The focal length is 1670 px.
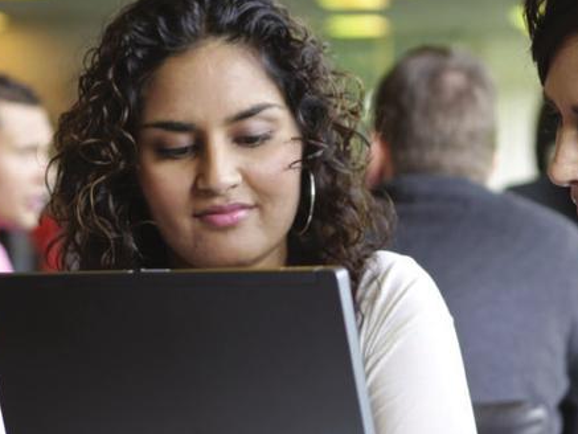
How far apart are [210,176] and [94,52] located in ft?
0.93

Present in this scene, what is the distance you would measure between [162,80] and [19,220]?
1.76m

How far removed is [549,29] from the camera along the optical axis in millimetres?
1617

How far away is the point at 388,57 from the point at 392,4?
83.4 inches

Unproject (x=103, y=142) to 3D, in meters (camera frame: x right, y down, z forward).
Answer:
(-0.23, -0.09, 2.08)

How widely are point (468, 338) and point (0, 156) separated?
3.83 ft

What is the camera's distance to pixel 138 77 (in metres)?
2.07

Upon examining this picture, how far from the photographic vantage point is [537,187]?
182 inches

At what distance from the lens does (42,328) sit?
4.38 feet

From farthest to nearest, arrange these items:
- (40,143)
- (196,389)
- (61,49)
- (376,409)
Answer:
(61,49), (40,143), (376,409), (196,389)

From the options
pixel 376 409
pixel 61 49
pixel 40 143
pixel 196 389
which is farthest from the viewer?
pixel 61 49

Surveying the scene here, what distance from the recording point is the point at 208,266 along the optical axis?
2.07 metres

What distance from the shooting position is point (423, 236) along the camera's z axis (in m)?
3.25

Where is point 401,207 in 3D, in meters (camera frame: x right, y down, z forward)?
(0.22, -0.02, 3.31)

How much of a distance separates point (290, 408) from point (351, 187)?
910 mm

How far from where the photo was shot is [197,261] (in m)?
2.08

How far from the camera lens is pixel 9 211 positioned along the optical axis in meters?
3.74

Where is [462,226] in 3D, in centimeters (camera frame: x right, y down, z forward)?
(34, 2, 326)

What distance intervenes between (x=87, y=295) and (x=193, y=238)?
73 cm

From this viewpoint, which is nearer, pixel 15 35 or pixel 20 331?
pixel 20 331

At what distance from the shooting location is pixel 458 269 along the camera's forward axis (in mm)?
3212

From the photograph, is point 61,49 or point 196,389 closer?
point 196,389

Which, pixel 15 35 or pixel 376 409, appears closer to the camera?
pixel 376 409
